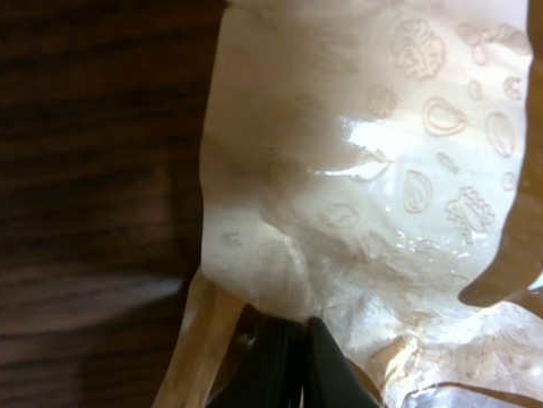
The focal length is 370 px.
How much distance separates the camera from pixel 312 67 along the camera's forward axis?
7.9 centimetres

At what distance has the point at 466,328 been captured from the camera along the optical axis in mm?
124

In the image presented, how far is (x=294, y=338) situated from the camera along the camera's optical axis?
84 mm

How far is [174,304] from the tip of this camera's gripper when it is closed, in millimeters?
33

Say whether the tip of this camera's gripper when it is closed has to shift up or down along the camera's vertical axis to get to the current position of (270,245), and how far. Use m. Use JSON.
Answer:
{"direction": "up", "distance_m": 0.024}

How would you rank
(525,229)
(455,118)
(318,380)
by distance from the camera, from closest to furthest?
(318,380) < (455,118) < (525,229)

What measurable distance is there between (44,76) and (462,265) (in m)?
0.12

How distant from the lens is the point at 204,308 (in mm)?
99

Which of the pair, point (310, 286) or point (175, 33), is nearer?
point (175, 33)

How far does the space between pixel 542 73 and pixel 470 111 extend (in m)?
0.03

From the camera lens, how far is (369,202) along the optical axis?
91 mm

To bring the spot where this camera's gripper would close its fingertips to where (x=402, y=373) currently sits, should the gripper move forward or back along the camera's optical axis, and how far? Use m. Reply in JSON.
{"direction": "forward", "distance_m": 0.023}

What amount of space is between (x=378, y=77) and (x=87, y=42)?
0.195 ft

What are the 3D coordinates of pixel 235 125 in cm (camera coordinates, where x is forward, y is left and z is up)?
(8.3, 0.8, 1.7)

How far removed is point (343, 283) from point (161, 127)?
0.06 metres

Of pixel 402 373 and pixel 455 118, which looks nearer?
pixel 455 118

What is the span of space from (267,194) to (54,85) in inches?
1.89

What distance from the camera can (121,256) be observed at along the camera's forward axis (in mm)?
91

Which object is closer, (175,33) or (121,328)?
(175,33)

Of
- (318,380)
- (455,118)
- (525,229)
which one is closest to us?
(318,380)

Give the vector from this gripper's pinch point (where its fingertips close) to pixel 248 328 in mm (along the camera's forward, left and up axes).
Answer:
(1, 12, 2)

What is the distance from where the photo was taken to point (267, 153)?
85 millimetres

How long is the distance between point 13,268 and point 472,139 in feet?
0.38

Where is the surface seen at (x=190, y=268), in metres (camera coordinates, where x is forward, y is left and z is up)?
(0.096, 0.021, -0.016)

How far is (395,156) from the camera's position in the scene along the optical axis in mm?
89

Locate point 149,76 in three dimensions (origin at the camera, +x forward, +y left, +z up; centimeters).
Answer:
(7.5, 2.4, 2.6)

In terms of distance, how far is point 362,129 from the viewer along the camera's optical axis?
85 mm
